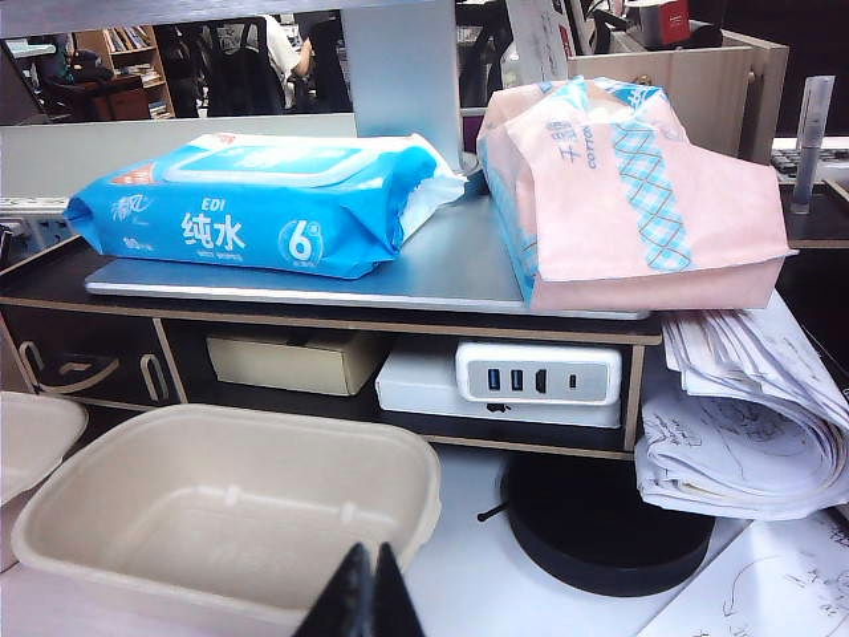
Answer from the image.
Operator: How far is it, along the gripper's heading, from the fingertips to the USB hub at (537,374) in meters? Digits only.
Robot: 0.170
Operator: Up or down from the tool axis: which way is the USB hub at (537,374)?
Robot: down
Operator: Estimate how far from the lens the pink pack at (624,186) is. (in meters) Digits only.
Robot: 0.251
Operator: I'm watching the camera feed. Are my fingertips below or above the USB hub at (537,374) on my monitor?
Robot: below
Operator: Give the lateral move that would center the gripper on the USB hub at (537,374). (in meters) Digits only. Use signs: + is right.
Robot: 0.056
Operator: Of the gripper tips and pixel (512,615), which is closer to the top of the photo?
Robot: the gripper tips
